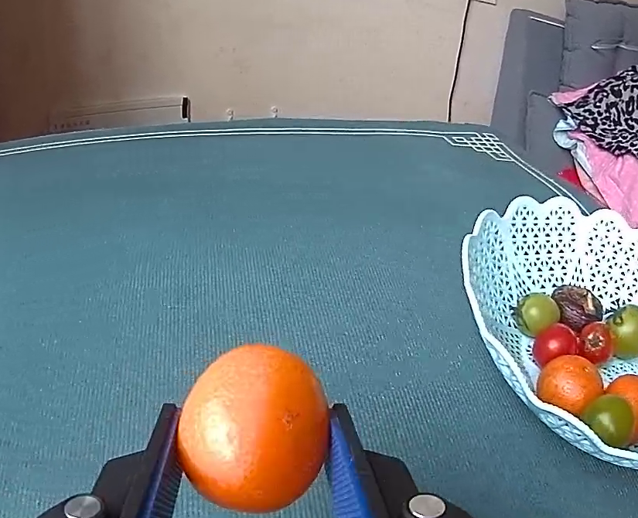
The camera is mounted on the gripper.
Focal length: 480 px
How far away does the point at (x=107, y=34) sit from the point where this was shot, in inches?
44.8
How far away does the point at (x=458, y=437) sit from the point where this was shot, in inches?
8.7
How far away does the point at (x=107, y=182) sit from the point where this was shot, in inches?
14.6
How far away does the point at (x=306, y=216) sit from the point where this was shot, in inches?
14.2
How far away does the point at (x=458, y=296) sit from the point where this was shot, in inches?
12.2
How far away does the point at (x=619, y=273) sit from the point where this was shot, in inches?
12.0
